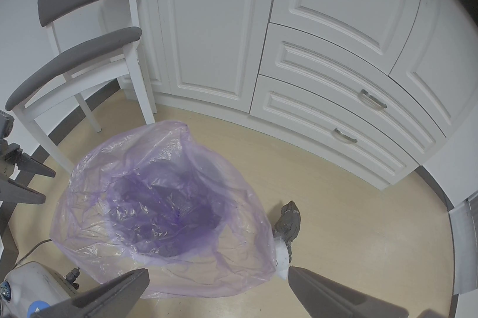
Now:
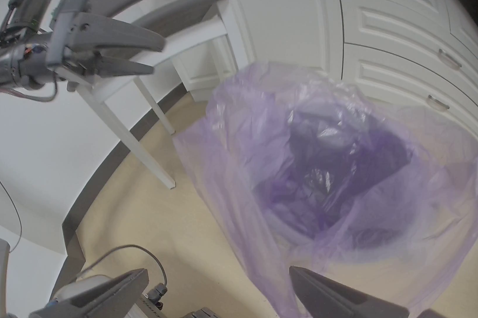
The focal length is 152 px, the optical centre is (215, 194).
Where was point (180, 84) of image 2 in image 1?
[118, 77]
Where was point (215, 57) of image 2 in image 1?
[143, 67]
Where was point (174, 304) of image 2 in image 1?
[89, 286]
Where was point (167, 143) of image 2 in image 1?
[92, 142]
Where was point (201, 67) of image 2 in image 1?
hidden
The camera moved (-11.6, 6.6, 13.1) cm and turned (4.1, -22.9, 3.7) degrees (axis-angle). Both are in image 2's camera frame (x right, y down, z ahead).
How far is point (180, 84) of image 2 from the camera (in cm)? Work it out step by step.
Same point in image 1: (118, 77)
Lens distortion: too large to triangulate
Depth by eye ~ 96.5 cm
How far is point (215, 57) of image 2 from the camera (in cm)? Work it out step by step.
Same point in image 1: (143, 67)
Lens distortion: too large to triangulate
Depth by eye ~ 48.9 cm
